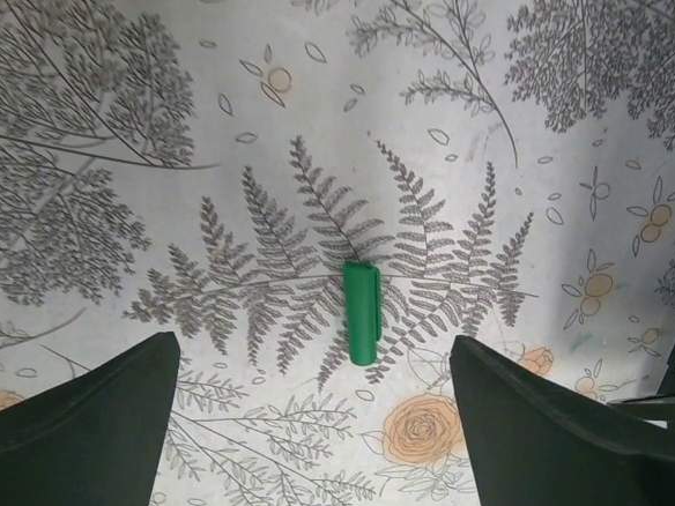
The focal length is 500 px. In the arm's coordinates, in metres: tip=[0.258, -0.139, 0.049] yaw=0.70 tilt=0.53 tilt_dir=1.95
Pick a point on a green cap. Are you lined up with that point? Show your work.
Green cap: at (360, 274)
Spot straight below the gripper: (297, 291)
Gap right in the picture: about 0.021 m
Gap up in the picture: about 0.008 m
Picture right, in the arm's axes = (cos(yaw), sin(yaw)) = (cos(0.70), sin(0.70)) = (0.765, 0.644)
Picture up, in the arm's axes = (-sin(yaw), cos(yaw)) = (-0.644, 0.765)
Move = gap right * picture right + gap up * picture up = 0.021 * (0.765, 0.644) + 0.008 * (-0.644, 0.765) = (0.011, 0.020) m
Target = tip + move = (0.258, -0.139) + (0.011, 0.020) = (0.269, -0.119) m
Distance to move = sqrt(0.011^2 + 0.020^2) = 0.023 m
Lined up (within 0.02 m)? 0.023 >= 0.02, so no
